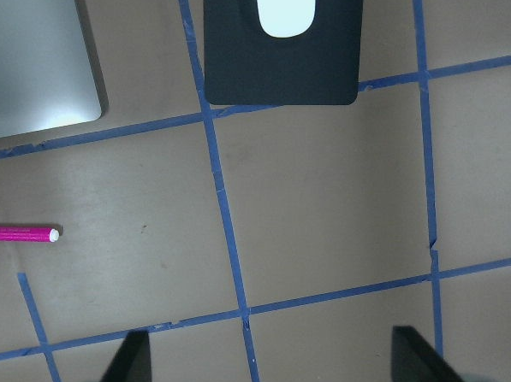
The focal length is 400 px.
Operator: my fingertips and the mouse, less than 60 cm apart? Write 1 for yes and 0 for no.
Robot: 1
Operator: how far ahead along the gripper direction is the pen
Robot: 28.2 cm
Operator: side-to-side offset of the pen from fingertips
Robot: 26.7 cm left
